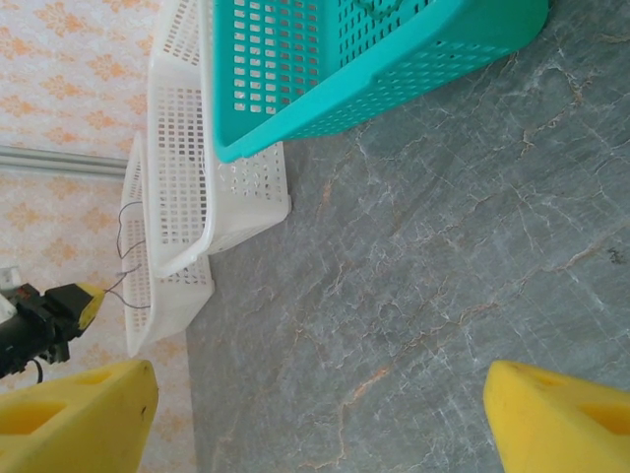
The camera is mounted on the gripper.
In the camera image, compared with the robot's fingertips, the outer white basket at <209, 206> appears higher.
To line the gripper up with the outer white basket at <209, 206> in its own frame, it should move 95 millimetres to the left and 51 millimetres down.
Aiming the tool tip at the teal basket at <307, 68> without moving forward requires 11 millimetres to the left and 54 millimetres up.
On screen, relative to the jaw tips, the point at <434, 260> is higher.
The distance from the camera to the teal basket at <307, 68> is 353 millimetres.
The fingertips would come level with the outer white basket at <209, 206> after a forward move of 239 millimetres.
